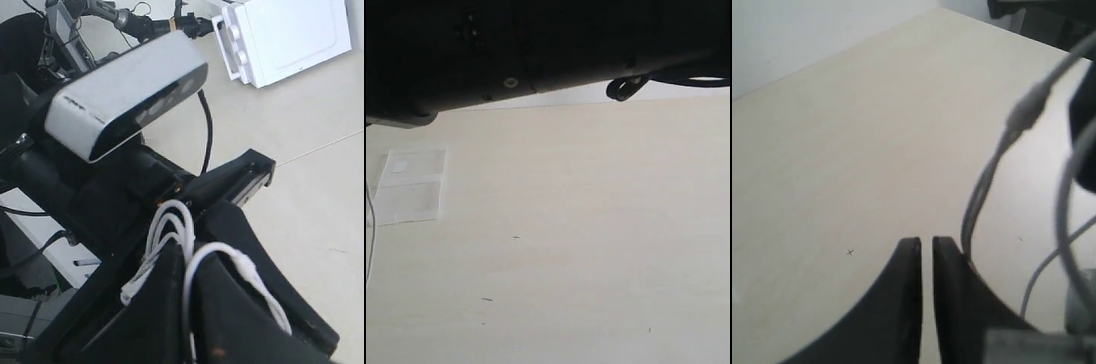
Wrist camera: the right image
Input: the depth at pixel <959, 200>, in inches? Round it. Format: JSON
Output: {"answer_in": 21}
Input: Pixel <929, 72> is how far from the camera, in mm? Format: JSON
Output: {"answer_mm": 786}
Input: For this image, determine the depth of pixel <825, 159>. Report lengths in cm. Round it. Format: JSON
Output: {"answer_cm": 59}
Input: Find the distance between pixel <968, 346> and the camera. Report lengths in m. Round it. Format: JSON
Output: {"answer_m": 0.06}
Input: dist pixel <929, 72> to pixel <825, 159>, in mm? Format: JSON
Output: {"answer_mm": 328}
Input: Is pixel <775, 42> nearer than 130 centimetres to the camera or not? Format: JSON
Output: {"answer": true}
